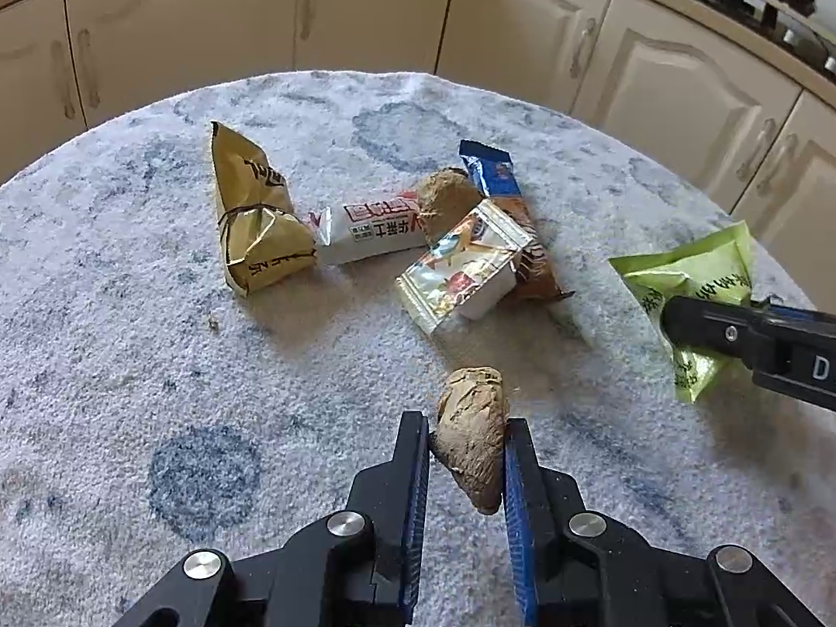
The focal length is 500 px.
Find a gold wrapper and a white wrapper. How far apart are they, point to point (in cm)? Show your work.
Gold wrapper: at (254, 225), depth ≈ 18.3 cm
White wrapper: at (367, 233), depth ≈ 20.9 cm
Gap in the image plane ≈ 4.1 cm
Depth gap = 20.9 − 18.3 = 2.6 cm
Straight-line distance = √(gap in the image plane² + depth gap²) = √(4.1² + 2.6²) = 4.9 cm
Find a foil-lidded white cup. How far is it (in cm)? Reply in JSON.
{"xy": [460, 279], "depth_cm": 19.1}
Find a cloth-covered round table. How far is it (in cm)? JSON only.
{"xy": [72, 388], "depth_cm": 14.3}
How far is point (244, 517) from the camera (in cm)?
13.2
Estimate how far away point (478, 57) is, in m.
1.054
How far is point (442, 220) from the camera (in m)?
0.223
